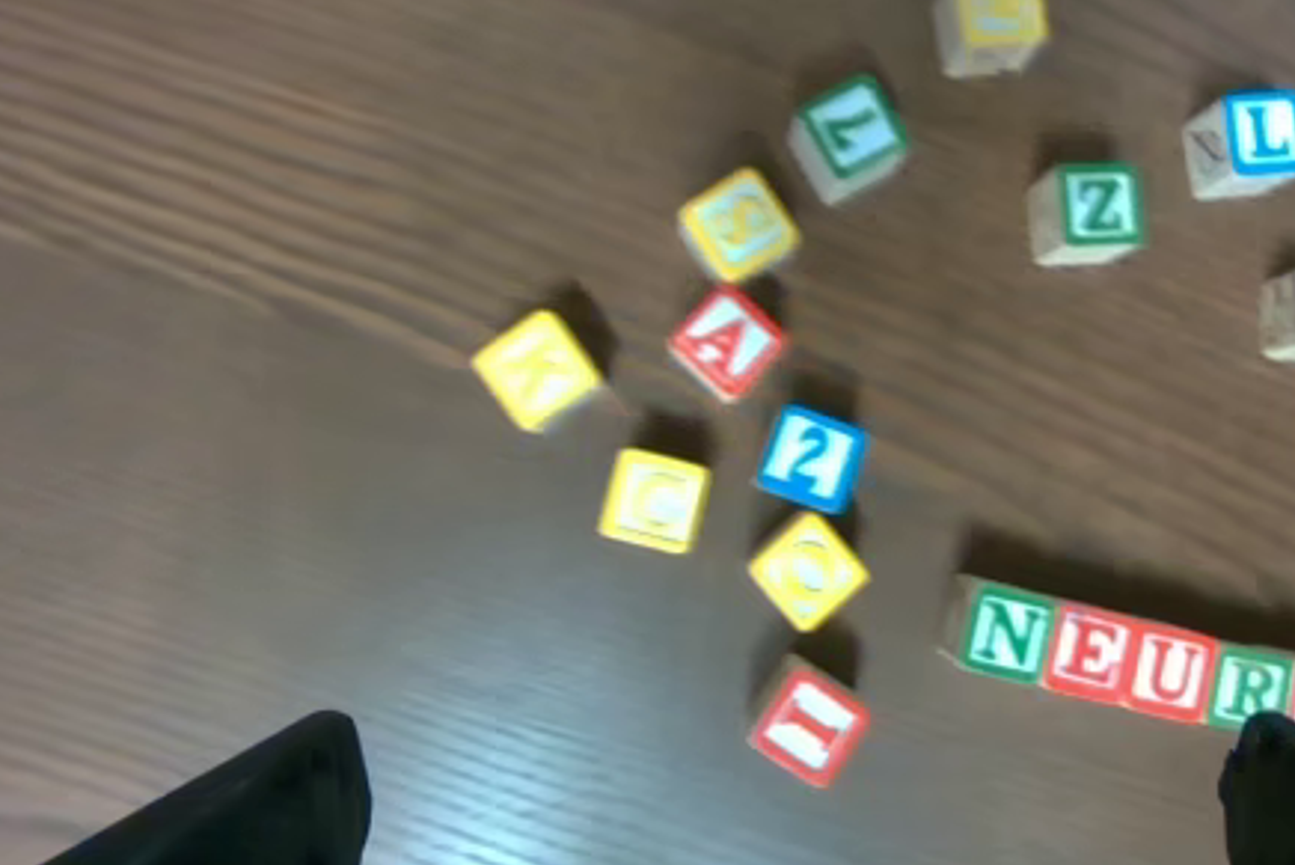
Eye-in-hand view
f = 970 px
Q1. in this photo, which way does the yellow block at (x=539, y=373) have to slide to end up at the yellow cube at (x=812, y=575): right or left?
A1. right

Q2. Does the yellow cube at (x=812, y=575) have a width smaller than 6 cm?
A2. yes

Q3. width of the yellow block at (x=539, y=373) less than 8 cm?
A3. yes

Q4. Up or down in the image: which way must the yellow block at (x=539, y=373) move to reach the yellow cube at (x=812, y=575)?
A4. down

